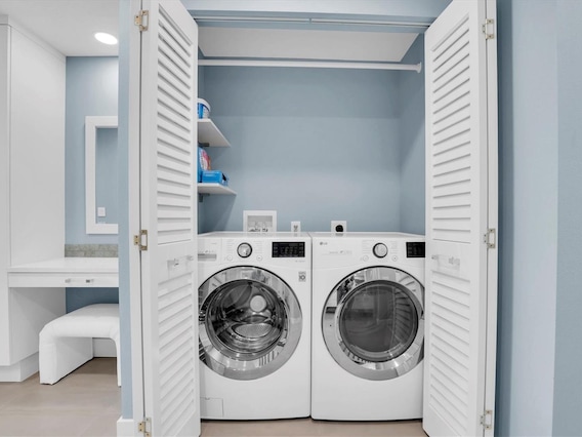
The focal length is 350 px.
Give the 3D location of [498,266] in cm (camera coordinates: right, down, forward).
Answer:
(87, 20, 143)

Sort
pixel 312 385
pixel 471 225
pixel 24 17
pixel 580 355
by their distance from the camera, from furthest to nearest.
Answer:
pixel 24 17 > pixel 312 385 > pixel 471 225 > pixel 580 355

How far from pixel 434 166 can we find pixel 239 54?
172 centimetres

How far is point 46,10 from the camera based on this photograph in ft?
7.37

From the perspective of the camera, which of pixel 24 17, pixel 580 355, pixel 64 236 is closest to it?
pixel 580 355

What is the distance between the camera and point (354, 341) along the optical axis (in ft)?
6.24

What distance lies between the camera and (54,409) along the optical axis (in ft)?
6.83

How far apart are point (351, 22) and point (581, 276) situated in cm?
157

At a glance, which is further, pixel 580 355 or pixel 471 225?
pixel 471 225

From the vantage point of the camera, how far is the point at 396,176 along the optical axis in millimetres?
2721

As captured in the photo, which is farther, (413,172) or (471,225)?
(413,172)

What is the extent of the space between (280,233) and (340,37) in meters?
1.40

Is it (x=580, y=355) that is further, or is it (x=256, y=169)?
(x=256, y=169)

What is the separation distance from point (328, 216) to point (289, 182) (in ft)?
1.33

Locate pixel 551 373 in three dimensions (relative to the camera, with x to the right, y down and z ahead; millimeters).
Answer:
(867, 516, 1128)

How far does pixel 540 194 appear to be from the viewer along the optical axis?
3.88 feet

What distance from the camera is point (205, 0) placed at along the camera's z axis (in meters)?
1.79

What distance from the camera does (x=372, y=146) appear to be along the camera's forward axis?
8.88 feet

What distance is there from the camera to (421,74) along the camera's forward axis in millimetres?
2299

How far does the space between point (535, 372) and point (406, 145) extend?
5.72ft

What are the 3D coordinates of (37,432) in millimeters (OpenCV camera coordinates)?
(-1316, 1112, 1879)

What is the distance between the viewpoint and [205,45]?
2.49 m

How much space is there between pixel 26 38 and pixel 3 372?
226 cm
